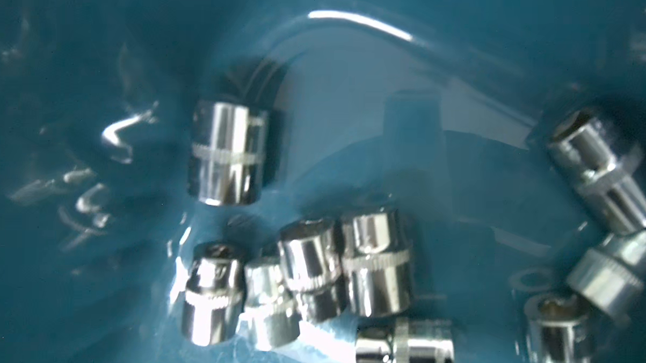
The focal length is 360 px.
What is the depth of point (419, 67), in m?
0.10
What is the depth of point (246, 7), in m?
0.09
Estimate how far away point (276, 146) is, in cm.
10.8
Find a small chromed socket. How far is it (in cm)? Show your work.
Position in the image: (230, 126)
Endpoints: (223, 205), (232, 102)
Size in the image = sqrt((232 - 223)^2 + (205 - 102)^2) = 103 px
Real size ≈ 2.6 cm
Distance from the camera = focal length * real size / size in the image = 360 * 2.6 / 103 = 9.1 cm
